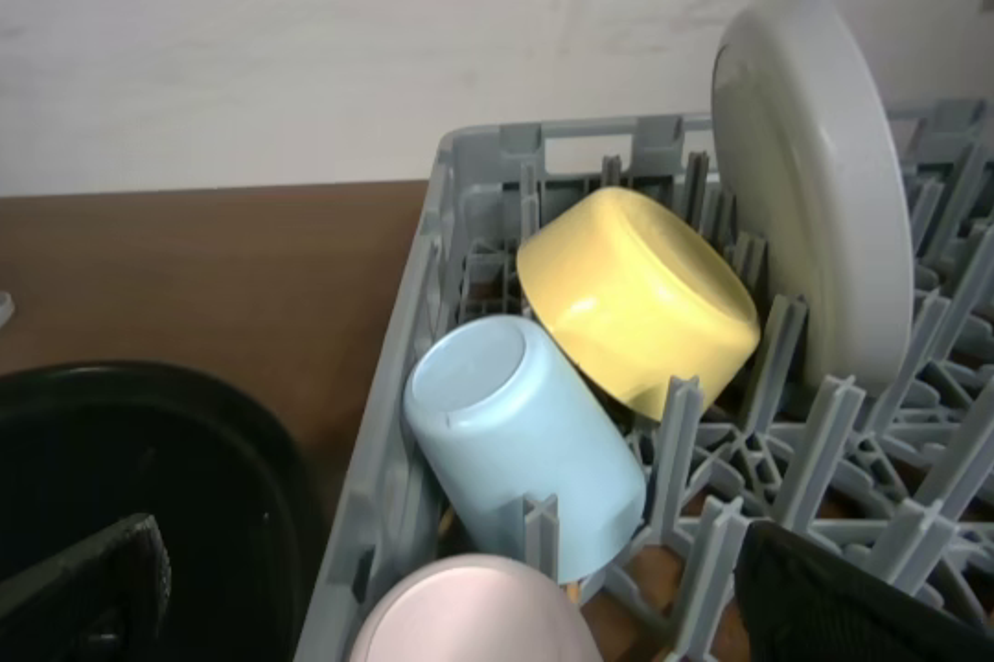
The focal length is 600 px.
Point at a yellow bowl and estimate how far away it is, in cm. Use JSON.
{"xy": [639, 296], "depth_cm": 23.8}
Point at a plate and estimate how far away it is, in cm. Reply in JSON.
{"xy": [803, 129], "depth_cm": 20.0}
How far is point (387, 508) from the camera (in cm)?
19.2
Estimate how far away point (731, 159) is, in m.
0.31
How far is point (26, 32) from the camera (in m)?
0.58
